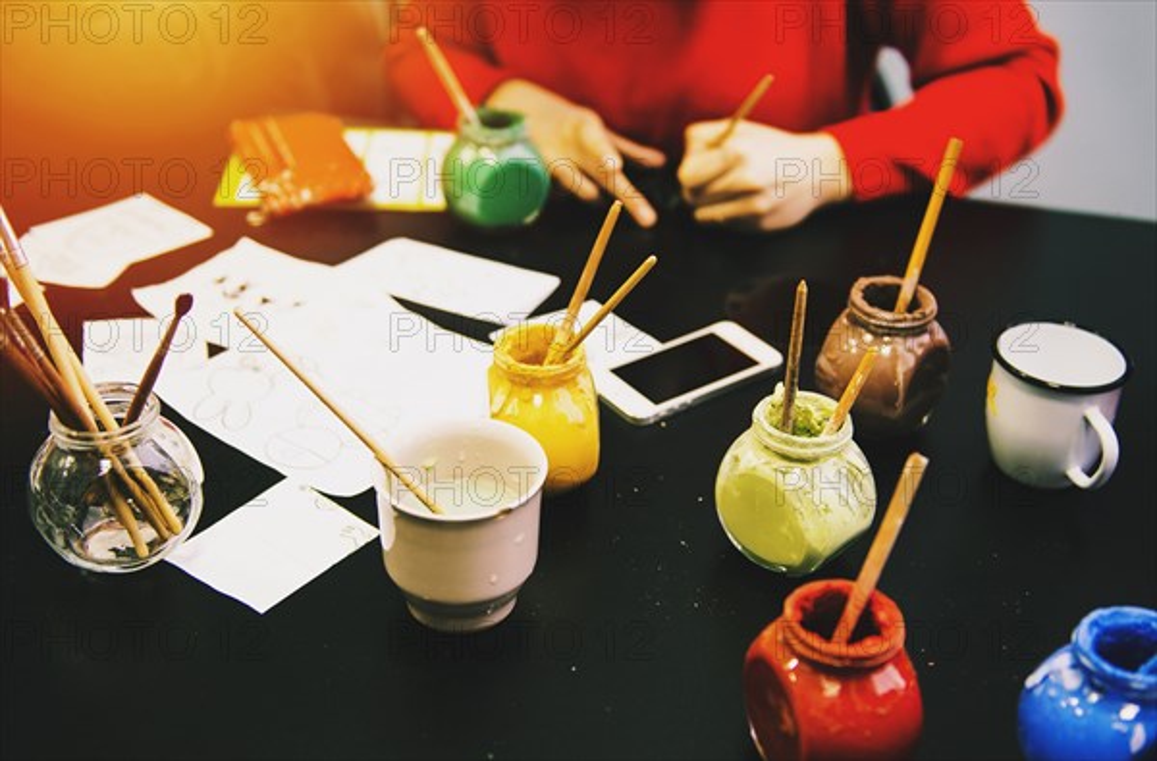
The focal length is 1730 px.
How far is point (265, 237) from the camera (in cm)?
115.6
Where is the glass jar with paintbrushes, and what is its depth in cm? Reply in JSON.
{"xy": [893, 336], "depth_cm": 90.1}
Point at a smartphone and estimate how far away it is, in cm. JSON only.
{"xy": [685, 372], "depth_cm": 99.4}
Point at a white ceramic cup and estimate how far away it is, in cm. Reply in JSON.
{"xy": [471, 523], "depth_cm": 75.7}
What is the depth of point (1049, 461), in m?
0.889
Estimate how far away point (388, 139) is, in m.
1.309
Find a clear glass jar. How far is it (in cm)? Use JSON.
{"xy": [116, 488], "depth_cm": 81.8}
